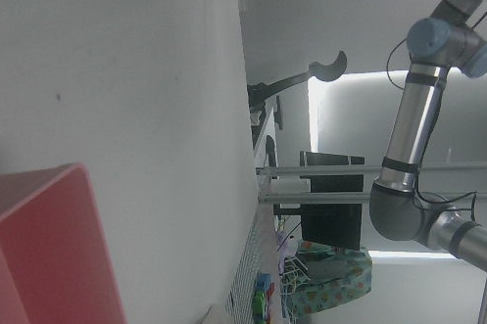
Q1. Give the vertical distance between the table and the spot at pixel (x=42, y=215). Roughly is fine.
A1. It's 55 mm up.

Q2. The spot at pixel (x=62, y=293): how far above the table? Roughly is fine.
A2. Its height is 49 mm.

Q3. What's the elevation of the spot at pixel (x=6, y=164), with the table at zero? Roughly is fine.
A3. Its height is 0 mm.

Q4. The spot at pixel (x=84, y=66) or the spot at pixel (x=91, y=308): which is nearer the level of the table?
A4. It's the spot at pixel (x=84, y=66).

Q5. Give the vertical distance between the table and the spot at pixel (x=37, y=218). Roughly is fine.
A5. Its height is 50 mm.

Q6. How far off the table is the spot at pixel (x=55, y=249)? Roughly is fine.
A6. Its height is 56 mm.

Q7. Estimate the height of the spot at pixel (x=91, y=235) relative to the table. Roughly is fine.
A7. It's 94 mm up.

